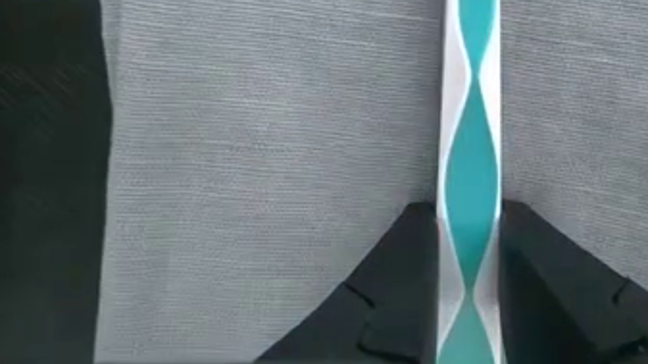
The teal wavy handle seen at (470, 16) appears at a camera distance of 9 cm.
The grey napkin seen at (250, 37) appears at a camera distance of 10 cm.
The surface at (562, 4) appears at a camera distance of 9 cm.
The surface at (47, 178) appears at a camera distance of 12 cm.
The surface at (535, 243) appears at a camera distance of 9 cm.
